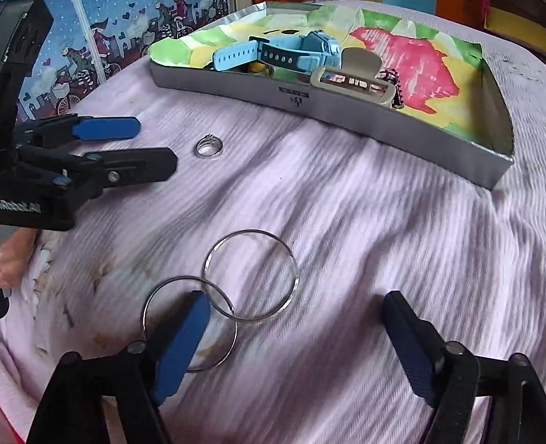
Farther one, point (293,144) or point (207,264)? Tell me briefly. Point (293,144) is deeper.
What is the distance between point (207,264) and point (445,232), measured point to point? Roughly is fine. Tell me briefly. About 13cm, straight-line.
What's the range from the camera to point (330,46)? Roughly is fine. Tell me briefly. 18cm, roughly.
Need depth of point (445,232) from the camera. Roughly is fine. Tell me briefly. Roughly 12cm.
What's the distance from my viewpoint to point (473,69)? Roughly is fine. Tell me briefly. Approximately 21cm.
